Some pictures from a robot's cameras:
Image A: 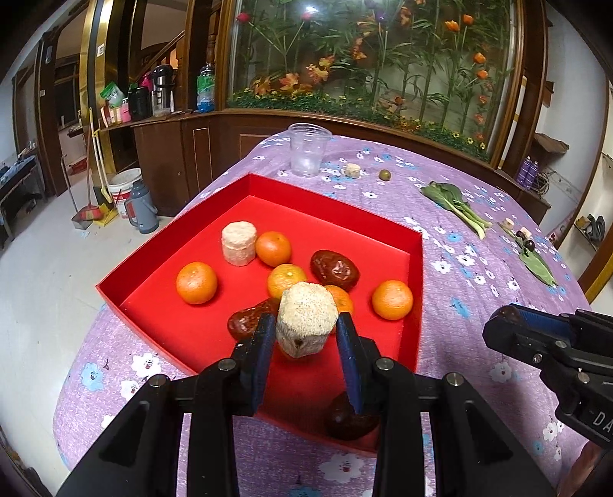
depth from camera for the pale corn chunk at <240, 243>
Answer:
Roughly 19.7cm.
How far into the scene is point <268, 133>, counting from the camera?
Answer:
That's 122.1cm.
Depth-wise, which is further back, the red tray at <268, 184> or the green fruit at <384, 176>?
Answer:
The green fruit, by depth.
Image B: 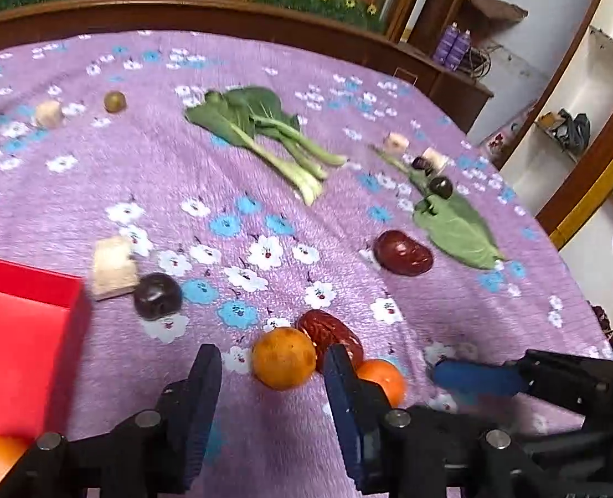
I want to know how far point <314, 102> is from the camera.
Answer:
Its depth is about 43.7cm.
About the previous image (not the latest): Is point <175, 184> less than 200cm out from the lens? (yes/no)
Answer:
yes
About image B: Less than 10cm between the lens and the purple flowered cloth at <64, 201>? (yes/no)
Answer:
no
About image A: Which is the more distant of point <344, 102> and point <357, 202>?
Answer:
That would be point <344, 102>.
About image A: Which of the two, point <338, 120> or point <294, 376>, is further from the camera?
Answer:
I think point <338, 120>.
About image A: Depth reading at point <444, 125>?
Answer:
It's 111.5cm away.
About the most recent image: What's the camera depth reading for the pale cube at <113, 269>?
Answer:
15.8cm from the camera.
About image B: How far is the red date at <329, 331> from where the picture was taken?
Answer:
Estimated at 18.7cm.
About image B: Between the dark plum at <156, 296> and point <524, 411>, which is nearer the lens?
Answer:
The dark plum at <156, 296> is closer.
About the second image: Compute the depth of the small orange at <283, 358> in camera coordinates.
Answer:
Close to 16.1cm.
